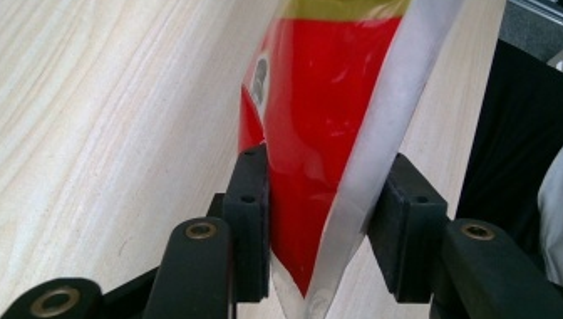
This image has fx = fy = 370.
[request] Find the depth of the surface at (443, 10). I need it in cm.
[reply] It's roughly 6.4 centimetres from the lens.
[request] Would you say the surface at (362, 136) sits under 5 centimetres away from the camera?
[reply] no
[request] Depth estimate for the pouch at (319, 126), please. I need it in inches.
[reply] That's 3.0 inches.
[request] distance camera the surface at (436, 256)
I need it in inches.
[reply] The surface at (436, 256) sits about 3.1 inches away.
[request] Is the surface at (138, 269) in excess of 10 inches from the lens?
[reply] no
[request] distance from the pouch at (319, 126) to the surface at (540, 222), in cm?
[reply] Around 30.3 centimetres, point to point.
